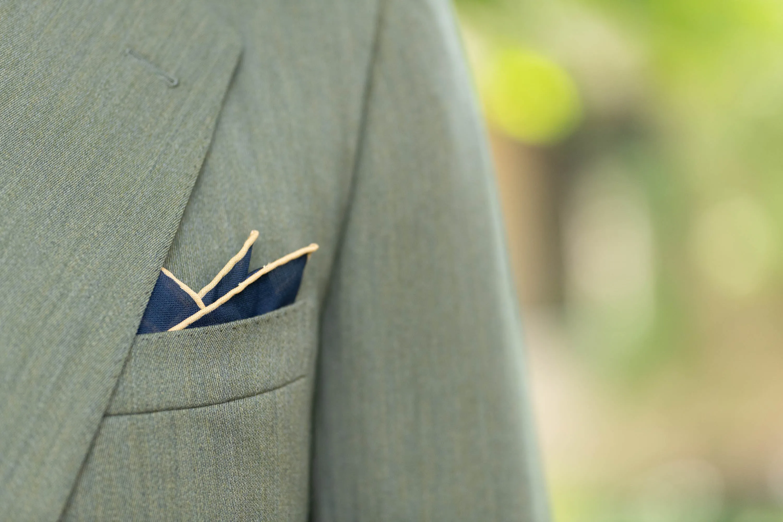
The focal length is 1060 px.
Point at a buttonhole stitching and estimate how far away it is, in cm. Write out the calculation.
Pixel: (154, 68)
Edges: (126, 48), (178, 84)
Apparent size = sqrt((178 - 126)^2 + (84 - 48)^2) = 63 px
Actual size: about 2.3 cm
Depth = focal length * actual size / apparent size = 1060 * 2.3 / 63 = 38.7 cm
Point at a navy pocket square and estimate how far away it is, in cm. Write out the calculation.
Pixel: (225, 292)
Edges: (142, 318), (316, 249)
Apparent size = sqrt((316 - 142)^2 + (318 - 249)^2) = 187 px
Actual size: about 6.6 cm
Depth = focal length * actual size / apparent size = 1060 * 6.6 / 187 = 37.4 cm
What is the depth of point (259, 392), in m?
0.381
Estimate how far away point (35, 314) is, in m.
0.350
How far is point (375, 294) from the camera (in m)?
0.430
